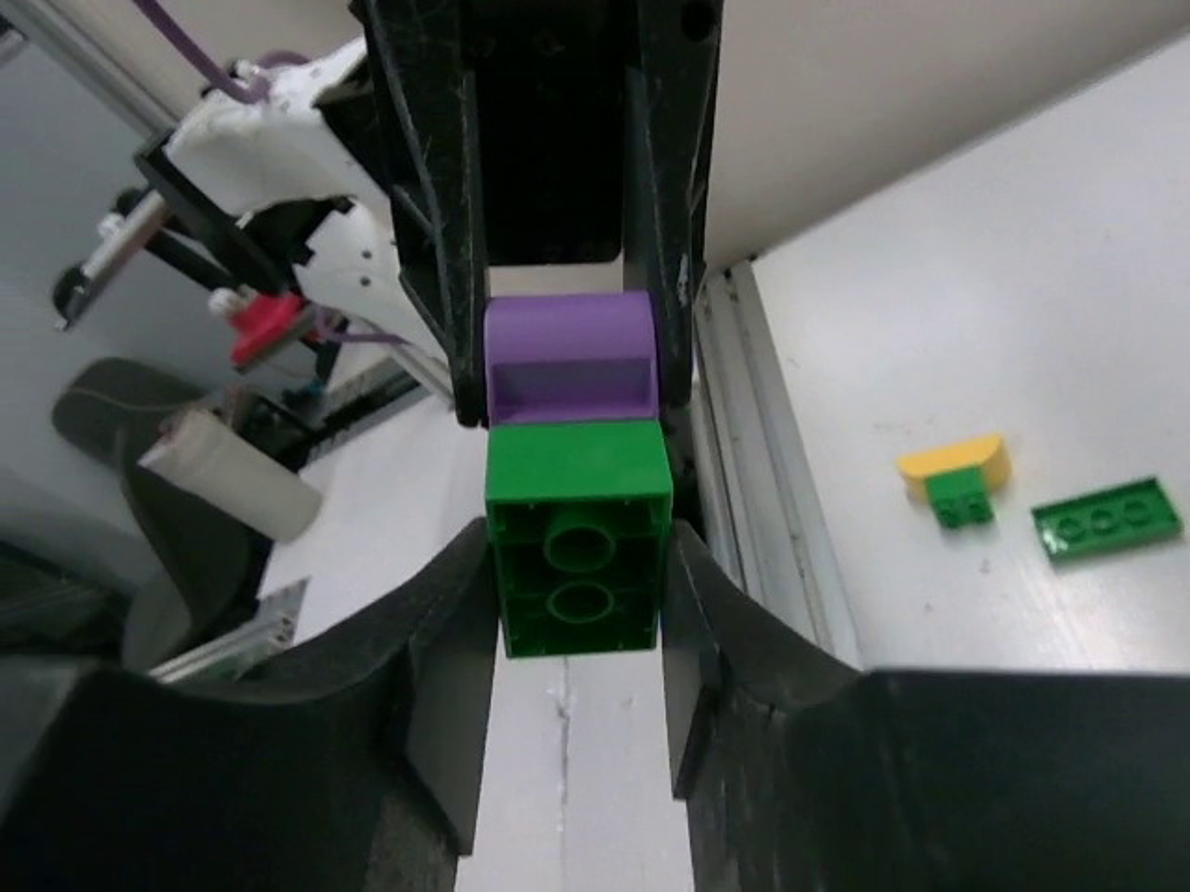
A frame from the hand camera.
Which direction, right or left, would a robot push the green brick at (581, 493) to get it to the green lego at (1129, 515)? right
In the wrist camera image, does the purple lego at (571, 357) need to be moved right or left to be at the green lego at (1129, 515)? right
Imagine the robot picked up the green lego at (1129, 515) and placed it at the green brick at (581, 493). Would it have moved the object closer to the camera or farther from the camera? closer
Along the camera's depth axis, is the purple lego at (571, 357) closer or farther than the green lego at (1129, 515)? closer
